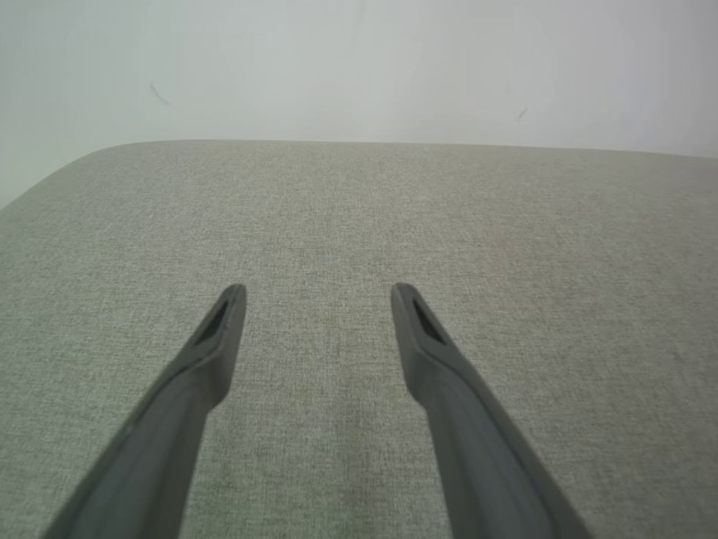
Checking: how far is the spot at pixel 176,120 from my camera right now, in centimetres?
55.2 centimeters
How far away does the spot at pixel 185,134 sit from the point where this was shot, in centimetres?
56.6 centimeters
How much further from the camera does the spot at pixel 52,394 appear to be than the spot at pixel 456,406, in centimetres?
7.5 centimeters
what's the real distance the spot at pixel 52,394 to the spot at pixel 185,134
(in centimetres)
52.2 centimeters
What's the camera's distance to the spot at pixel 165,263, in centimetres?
21.5 centimeters
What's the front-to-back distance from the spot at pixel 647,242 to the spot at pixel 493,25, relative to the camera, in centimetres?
26.7 centimeters
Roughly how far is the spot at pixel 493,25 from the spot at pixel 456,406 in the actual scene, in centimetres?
61.5 centimeters
